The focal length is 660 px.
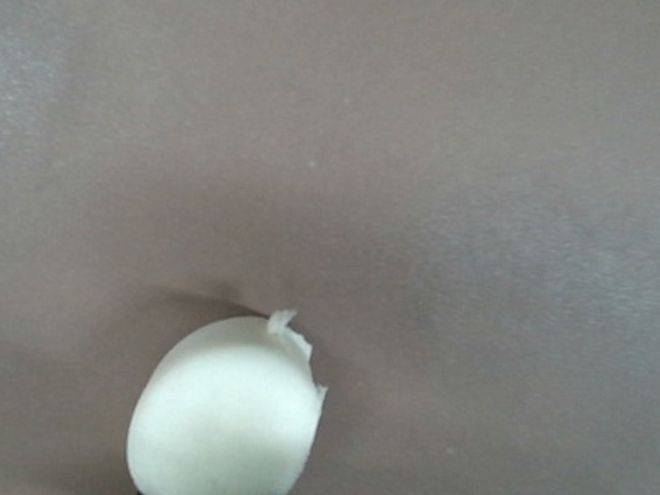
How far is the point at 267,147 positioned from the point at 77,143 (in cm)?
4.6

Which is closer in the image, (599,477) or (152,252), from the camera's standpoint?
(152,252)

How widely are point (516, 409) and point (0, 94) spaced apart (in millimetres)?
154

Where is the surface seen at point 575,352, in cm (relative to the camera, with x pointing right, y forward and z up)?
(6.5, 18.2, -2.8)

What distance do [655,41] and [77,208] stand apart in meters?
0.148

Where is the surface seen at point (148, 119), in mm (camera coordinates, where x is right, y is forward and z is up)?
(-44, 156, 31)

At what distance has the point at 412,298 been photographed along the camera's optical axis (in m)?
0.173

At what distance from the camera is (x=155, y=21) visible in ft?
0.504

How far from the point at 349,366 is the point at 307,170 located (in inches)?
2.04

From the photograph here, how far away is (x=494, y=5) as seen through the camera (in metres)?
0.166

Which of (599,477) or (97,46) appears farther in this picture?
(599,477)

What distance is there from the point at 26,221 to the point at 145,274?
0.104 ft

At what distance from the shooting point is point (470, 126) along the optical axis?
0.169 metres

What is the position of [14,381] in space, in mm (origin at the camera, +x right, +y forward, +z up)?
(-81, 159, -34)

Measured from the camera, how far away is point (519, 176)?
0.568ft

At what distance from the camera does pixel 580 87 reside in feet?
0.566

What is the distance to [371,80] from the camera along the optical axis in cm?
16.4

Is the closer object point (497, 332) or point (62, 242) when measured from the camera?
point (62, 242)

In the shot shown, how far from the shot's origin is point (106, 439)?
0.165m

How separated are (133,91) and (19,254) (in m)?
0.049

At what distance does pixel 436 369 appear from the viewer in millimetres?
177
